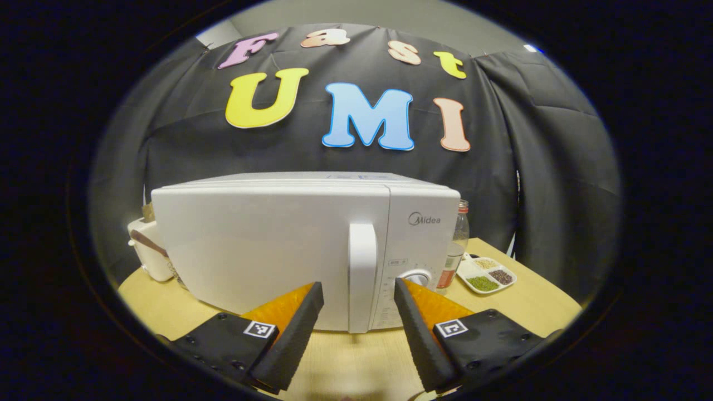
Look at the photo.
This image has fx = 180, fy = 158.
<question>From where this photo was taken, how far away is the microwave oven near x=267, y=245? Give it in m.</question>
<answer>0.164 m.</answer>
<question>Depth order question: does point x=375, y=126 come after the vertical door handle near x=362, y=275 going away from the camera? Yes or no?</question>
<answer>Yes.</answer>
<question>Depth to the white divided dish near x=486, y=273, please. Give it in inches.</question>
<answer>14.0 in.</answer>
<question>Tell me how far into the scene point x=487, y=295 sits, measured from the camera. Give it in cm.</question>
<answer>28.5 cm.</answer>
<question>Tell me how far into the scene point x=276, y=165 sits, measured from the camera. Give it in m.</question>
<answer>0.609 m.</answer>
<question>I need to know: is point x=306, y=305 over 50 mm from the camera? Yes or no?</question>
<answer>Yes.</answer>
